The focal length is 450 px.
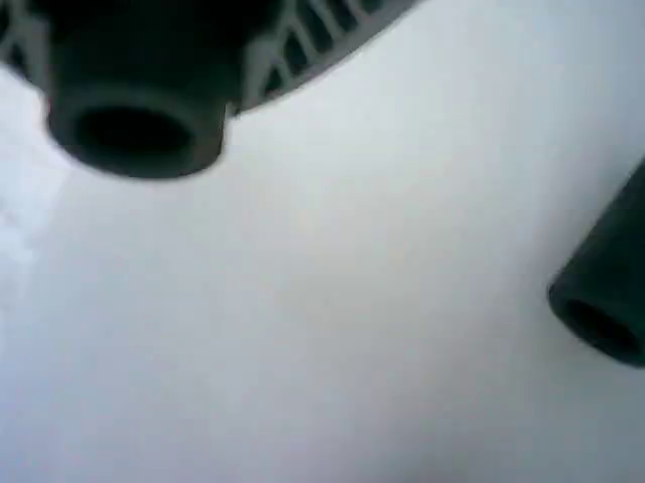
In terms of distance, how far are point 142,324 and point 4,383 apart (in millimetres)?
59

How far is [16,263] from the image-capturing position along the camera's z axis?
166 millimetres

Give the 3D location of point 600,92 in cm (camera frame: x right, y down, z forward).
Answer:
(9.8, -5.5, 16.8)

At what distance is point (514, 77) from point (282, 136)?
0.09m

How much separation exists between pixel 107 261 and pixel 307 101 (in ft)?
0.31

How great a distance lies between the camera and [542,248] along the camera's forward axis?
17.7 cm

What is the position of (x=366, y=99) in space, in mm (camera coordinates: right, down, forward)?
(12, -51, 164)

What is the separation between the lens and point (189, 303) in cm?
17.2

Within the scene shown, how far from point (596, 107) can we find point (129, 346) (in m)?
0.20

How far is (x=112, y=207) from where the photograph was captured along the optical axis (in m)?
0.17

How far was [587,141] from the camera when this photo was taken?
0.17 m

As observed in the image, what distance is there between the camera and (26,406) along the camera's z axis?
17.5 cm

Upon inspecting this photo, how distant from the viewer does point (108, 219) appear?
16.5cm

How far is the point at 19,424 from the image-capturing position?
176 mm
